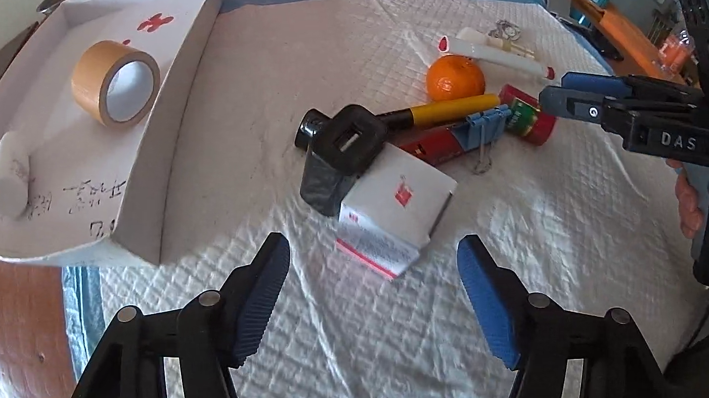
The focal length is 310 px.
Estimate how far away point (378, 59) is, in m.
0.22
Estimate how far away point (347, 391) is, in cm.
10.3
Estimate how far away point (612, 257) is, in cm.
15.6
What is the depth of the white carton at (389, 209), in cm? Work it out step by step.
Actual span ≈ 3.3 cm
Edge pixels: (352, 187), (431, 235)
Span in the image = √((431 - 352)² + (235 - 187)²) = 92 px
Distance from the camera = focal length · actual span / span in the image = 310 · 3.3 / 92 = 11.1 cm
